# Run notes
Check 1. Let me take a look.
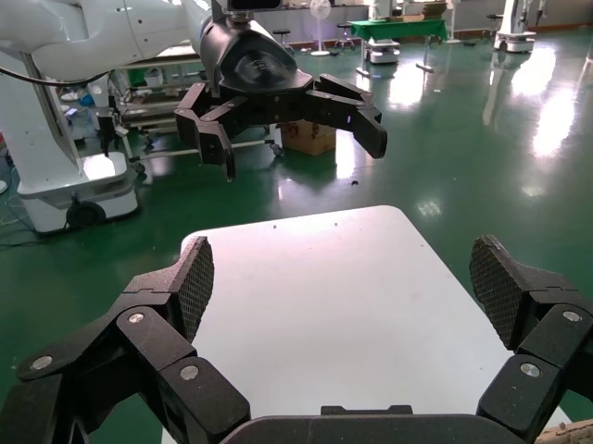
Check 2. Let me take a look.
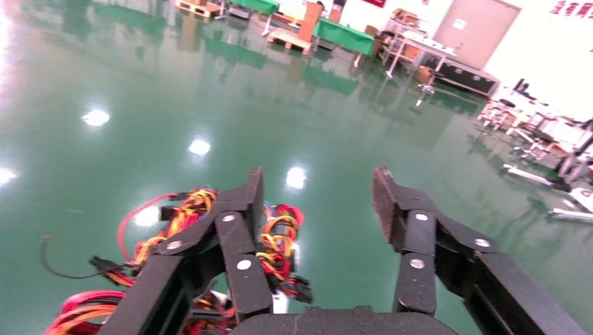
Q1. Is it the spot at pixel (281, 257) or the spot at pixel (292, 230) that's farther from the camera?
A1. I'd go with the spot at pixel (292, 230).

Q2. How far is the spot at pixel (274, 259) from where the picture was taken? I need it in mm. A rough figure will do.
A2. Roughly 296 mm.

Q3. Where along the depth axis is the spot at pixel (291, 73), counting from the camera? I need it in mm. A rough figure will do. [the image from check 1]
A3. Estimated at 335 mm.

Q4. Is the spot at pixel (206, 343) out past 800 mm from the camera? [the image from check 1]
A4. no

